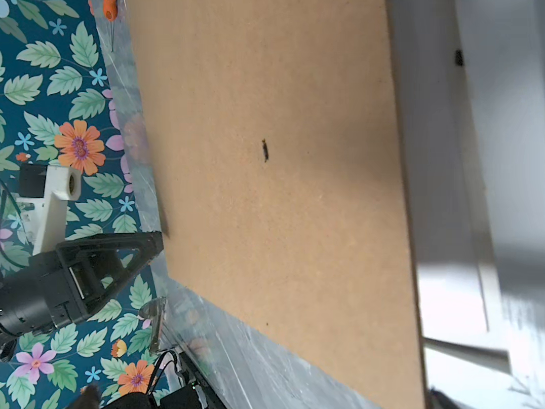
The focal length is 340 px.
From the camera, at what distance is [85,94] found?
695mm

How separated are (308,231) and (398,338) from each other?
0.145 feet

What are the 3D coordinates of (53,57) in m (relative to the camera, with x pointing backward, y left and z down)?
(-0.659, 0.432, -0.271)

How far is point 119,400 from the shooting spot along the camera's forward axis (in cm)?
47.7

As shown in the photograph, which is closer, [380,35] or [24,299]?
[380,35]

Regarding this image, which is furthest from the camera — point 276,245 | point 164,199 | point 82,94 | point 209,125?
point 82,94

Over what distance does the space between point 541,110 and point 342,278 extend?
0.074 meters

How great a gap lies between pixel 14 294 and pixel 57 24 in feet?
1.926

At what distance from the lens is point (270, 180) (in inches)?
5.52

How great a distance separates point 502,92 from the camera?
112 millimetres

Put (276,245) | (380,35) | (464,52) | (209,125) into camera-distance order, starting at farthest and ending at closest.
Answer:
(209,125) → (276,245) → (464,52) → (380,35)

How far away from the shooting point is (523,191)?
0.112m

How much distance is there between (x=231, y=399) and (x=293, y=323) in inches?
14.30

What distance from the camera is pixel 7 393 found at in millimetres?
660

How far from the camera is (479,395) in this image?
142 mm

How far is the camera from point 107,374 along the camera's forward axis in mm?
766

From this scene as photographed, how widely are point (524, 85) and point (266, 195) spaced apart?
0.091m

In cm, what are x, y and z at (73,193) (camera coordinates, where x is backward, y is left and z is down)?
(-32.6, 19.5, -1.0)

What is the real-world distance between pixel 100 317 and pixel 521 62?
0.840m

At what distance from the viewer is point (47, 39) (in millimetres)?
651

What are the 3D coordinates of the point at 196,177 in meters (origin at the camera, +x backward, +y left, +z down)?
(-0.208, 0.046, -0.015)

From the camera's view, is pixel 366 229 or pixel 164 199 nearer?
pixel 366 229

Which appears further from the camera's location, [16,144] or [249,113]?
[16,144]
